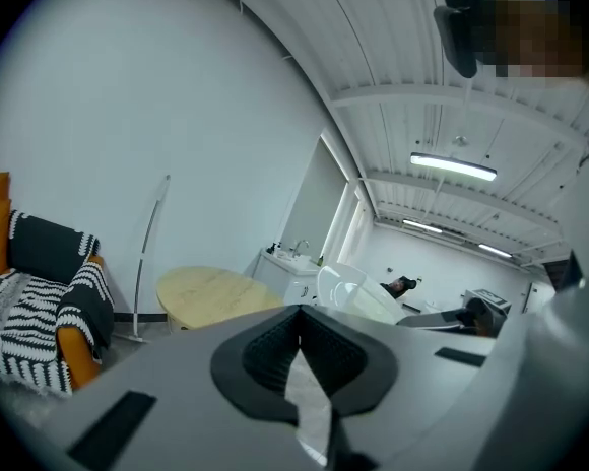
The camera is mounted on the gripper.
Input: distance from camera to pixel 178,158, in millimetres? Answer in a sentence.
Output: The camera sees pixel 178,158 at a depth of 585 millimetres.
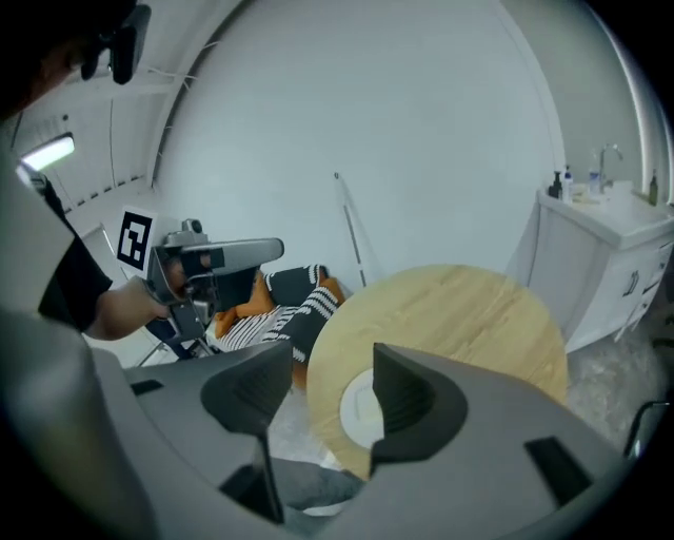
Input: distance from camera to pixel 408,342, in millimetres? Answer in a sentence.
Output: The camera sees pixel 408,342 at a depth of 280 millimetres.
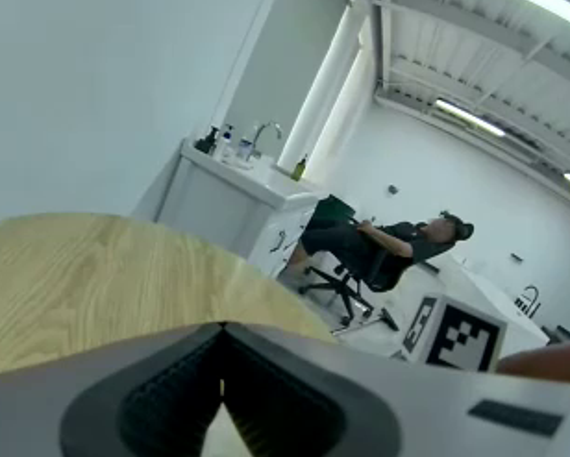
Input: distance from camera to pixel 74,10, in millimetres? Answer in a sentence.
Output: The camera sees pixel 74,10 at a depth of 340 millimetres.
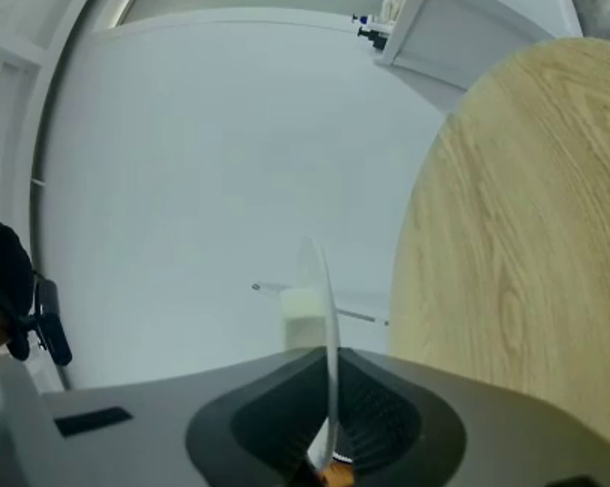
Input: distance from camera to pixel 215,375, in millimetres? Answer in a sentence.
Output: The camera sees pixel 215,375 at a depth of 72 millimetres.
